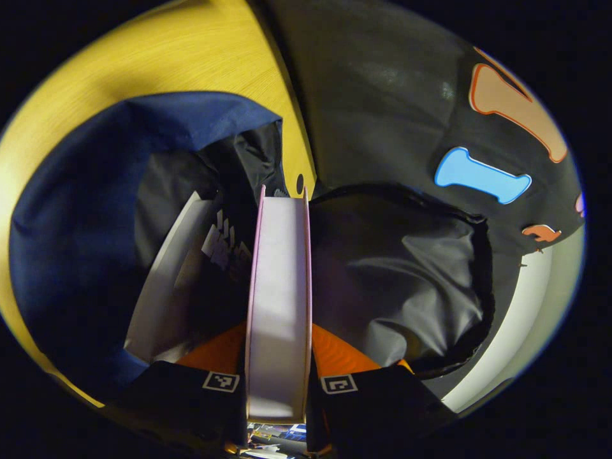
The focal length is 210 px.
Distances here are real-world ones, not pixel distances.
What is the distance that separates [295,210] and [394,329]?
133 millimetres

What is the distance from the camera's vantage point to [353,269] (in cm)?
17.2

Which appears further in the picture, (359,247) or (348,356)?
(359,247)

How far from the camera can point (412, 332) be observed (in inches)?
5.12

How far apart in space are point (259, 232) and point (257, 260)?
0.078ft

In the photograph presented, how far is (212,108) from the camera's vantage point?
0.097 meters

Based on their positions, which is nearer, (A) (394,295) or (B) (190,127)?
(B) (190,127)

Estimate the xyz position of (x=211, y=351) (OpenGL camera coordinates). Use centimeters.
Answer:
(-4.9, -7.5, -8.4)

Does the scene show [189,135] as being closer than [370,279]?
Yes

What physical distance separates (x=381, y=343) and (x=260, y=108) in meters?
0.220

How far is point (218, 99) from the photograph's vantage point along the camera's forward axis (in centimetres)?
9.6

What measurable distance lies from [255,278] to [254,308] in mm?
22

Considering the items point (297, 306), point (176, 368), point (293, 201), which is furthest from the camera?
point (293, 201)

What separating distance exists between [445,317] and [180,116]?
9.90 inches

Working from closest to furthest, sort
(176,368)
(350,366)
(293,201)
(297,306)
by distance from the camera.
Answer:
(176,368)
(350,366)
(297,306)
(293,201)

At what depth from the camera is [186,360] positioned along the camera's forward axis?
0.226ft

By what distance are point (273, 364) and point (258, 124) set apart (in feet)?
0.589

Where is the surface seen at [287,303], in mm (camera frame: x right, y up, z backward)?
(-10, -49, -114)

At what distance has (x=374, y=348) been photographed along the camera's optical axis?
0.417 feet

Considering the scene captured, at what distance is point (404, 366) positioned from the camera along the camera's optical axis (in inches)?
2.52

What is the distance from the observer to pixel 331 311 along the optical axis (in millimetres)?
152

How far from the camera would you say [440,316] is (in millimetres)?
131

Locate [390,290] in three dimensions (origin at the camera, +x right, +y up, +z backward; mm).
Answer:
(70, -55, -152)
